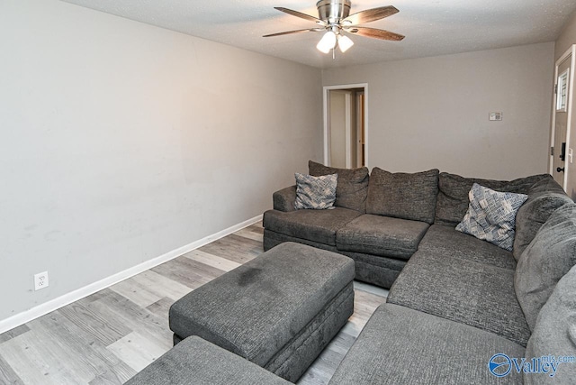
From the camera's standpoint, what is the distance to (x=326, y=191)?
3.75 meters

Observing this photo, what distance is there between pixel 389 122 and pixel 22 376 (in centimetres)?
532

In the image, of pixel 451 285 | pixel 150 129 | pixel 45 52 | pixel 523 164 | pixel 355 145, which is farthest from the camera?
pixel 355 145

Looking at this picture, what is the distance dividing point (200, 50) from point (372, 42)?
2.03m

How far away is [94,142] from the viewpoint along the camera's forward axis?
2879 mm

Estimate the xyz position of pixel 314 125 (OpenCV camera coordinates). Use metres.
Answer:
(0.47, -1.18, 5.96)

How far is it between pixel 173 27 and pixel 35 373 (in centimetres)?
304

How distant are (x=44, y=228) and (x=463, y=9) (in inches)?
152

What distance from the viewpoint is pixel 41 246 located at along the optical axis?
2.62 meters

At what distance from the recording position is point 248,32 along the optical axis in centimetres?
348

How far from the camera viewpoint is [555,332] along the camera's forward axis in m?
1.08

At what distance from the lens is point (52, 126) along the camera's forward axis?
260 centimetres

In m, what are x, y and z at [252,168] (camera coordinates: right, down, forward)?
(-0.49, -0.34, 4.67)

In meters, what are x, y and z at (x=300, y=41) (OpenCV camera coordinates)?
(0.14, -1.76, 3.94)

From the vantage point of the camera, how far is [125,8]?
2756 mm

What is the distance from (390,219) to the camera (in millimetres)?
3264

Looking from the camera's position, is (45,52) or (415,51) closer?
(45,52)

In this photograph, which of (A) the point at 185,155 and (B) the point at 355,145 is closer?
(A) the point at 185,155

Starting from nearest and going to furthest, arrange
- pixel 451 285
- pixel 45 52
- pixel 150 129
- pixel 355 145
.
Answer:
pixel 451 285
pixel 45 52
pixel 150 129
pixel 355 145

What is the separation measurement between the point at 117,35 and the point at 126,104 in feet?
1.92

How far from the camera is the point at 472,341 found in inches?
56.7

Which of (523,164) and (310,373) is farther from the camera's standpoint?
(523,164)

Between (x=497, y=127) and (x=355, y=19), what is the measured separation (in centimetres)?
335
